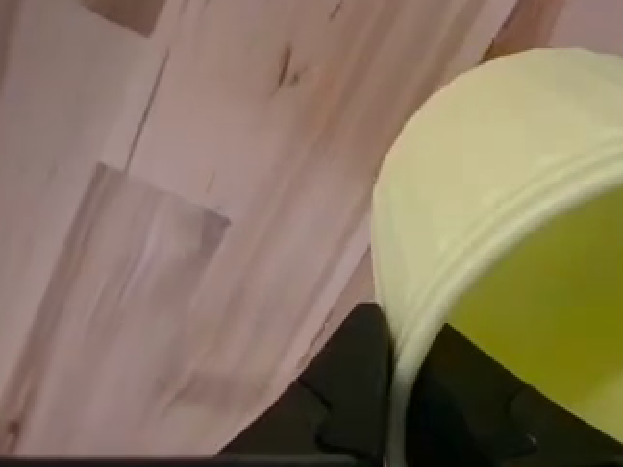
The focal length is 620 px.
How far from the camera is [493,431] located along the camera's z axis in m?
0.063

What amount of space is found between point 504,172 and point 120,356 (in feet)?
0.559

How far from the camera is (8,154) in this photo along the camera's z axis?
18.8cm

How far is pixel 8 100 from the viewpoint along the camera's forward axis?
0.596 ft

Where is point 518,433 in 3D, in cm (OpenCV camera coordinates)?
(2.1, 2.0, 6.2)

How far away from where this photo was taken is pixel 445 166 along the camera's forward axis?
10.4 cm

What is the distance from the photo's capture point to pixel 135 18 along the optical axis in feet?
0.573

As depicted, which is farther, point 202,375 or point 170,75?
point 202,375

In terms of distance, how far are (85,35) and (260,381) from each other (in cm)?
12.9

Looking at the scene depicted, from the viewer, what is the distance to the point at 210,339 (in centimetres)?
22.0

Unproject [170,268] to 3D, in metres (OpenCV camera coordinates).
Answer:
(-0.046, 0.011, 0.207)

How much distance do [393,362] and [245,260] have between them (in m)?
0.128

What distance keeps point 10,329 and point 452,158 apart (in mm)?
170

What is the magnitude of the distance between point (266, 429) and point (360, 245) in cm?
14.7

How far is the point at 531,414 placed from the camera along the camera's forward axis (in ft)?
0.216

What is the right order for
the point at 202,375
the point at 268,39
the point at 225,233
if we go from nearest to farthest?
the point at 268,39 < the point at 225,233 < the point at 202,375

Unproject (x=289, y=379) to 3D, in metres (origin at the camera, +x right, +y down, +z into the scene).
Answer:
(-0.008, 0.053, 0.229)

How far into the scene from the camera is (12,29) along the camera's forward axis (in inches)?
6.85

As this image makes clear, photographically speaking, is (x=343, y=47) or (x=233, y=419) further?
(x=233, y=419)

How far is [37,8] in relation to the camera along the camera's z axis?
0.172 meters

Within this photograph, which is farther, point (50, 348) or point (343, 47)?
point (50, 348)

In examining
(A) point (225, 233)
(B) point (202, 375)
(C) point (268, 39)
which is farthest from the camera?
(B) point (202, 375)

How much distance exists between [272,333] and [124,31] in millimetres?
109
